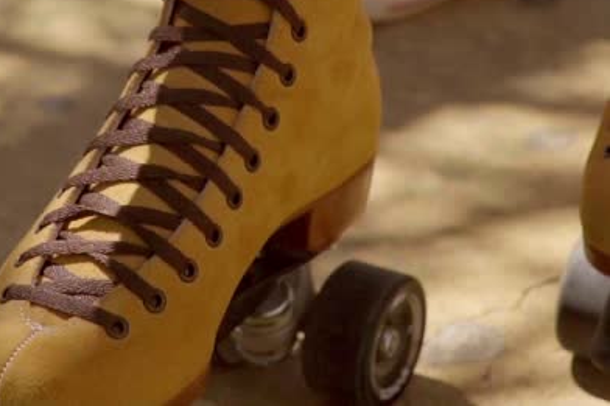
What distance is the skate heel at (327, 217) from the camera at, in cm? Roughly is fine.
129
